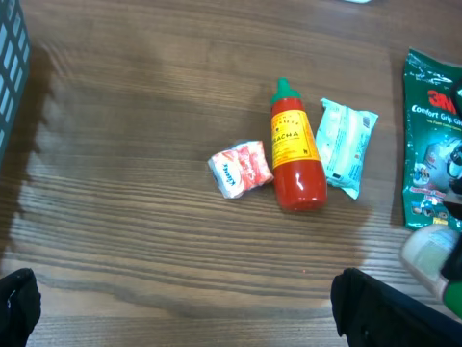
If a printed copy of the photo were rotated by 180 degrees once, where would the package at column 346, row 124 be, left or right? -> left
Could the gripper sweep through the whole left half of the photo and hit the package? -> no
